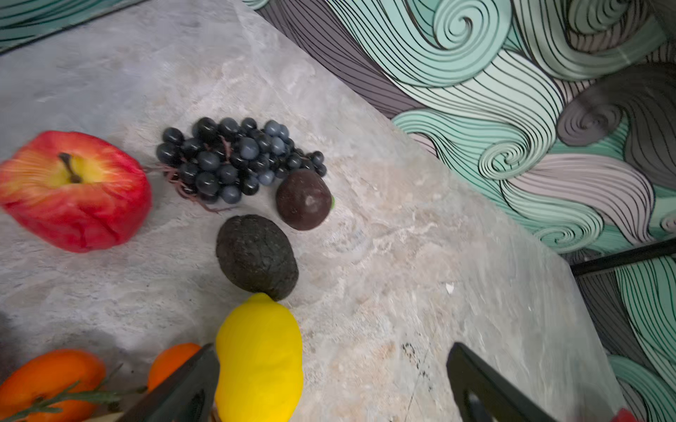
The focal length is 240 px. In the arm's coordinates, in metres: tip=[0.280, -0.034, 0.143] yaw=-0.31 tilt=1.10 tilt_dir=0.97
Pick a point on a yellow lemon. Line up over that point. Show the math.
Yellow lemon: at (259, 341)
Where the gripper would land: (267, 362)
Offset right in the image ≈ -0.007 m
Offset up in the image ≈ 0.011 m
Image right, in the arm's axes = (cos(yaw), sin(yaw)) = (cos(-0.31), sin(-0.31)) = (0.952, -0.305)
Image up, in the arm's axes = (-sin(yaw), cos(yaw)) = (0.305, 0.952)
Move = offset right · image right + offset up · image up = -0.007 · (0.952, -0.305) + 0.011 · (0.305, 0.952) = (-0.003, 0.013) m
Goal = tip + move = (0.280, -0.034) + (-0.003, 0.013) = (0.277, -0.021) m
Length of the move = √((-0.003)² + 0.013²) = 0.013 m
Lined up before moving (within 0.02 m)? 0.013 < 0.02, so yes
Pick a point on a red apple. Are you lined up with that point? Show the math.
Red apple: at (74, 186)
Where the gripper would land: (267, 362)
Offset right in the image ≈ -0.128 m
Offset up in the image ≈ 0.082 m
Image right, in the arm's axes = (cos(yaw), sin(yaw)) = (cos(-0.31), sin(-0.31)) = (0.952, -0.305)
Image up, in the arm's axes = (-sin(yaw), cos(yaw)) = (0.305, 0.952)
Move = offset right · image right + offset up · image up = -0.128 · (0.952, -0.305) + 0.082 · (0.305, 0.952) = (-0.097, 0.117) m
Goal = tip + move = (0.280, -0.034) + (-0.097, 0.117) = (0.183, 0.083) m
Length of the move = √((-0.097)² + 0.117²) = 0.152 m
Lined up (within 0.02 m)? 0.152 ≥ 0.02, so no
